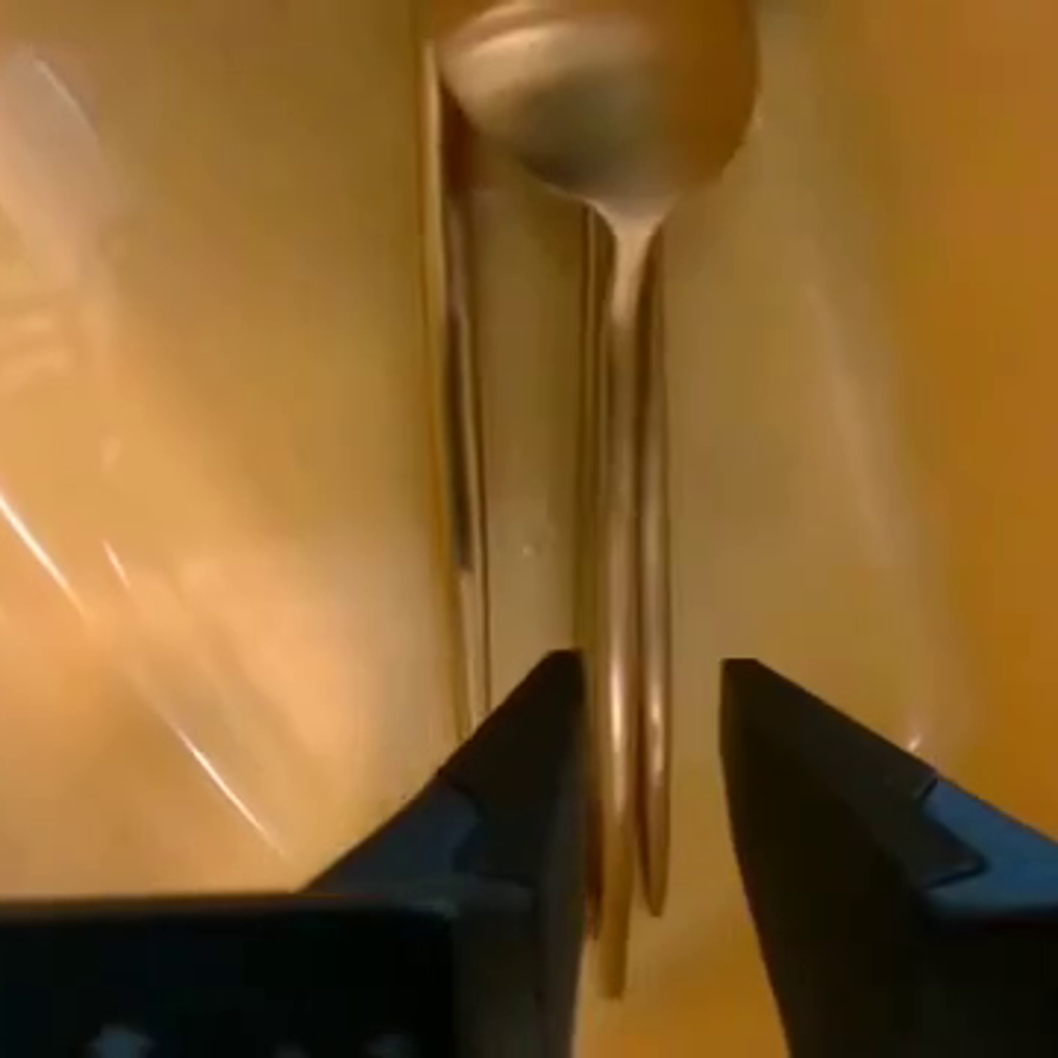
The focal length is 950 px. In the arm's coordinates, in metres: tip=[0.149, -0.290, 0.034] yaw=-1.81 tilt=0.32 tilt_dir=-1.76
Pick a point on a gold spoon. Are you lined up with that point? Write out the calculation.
Gold spoon: pixel (615, 354)
Spot straight below the gripper: (597, 596)
Error right in the image ≈ 0.002 m
Error up in the image ≈ 0.034 m
Image right, in the arm's axes = (cos(yaw), sin(yaw)) = (cos(-1.81), sin(-1.81)) = (-0.237, -0.972)
Image up, in the arm's axes = (-sin(yaw), cos(yaw)) = (0.972, -0.237)
Move = error right · image right + error up · image up = 0.002 · (-0.237, -0.972) + 0.034 · (0.972, -0.237) = (0.033, -0.010) m
Goal = tip + move = (0.149, -0.290) + (0.033, -0.010) = (0.182, -0.300) m
Distance to move = √(0.033² + (-0.010)²) = 0.034 m
Lined up (within 0.02 m)? 0.034 ≥ 0.02, so no
